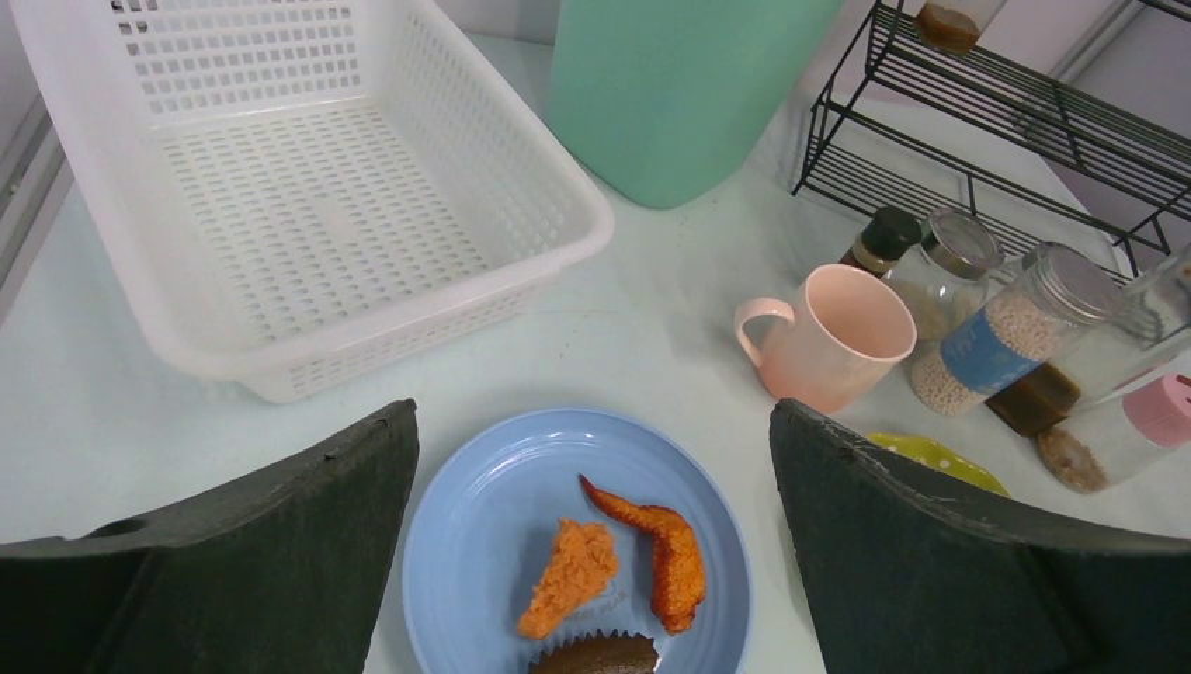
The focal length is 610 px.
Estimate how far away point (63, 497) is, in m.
0.313
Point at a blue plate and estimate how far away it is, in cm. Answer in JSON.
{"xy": [502, 492], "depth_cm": 36.7}
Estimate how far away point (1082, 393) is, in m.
0.479
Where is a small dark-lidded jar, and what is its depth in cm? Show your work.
Position in the image: (891, 235)
Edge pixels: (864, 230), (899, 257)
Apparent size = sqrt((899 - 864)**2 + (257 - 230)**2) = 44 px
True size ~ 3.5 cm
Distance = focal length * true size / apparent size = 610 * 3.5 / 44 = 48.5 cm
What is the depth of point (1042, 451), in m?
0.510
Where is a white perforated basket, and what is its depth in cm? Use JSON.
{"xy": [344, 204], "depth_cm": 47.4}
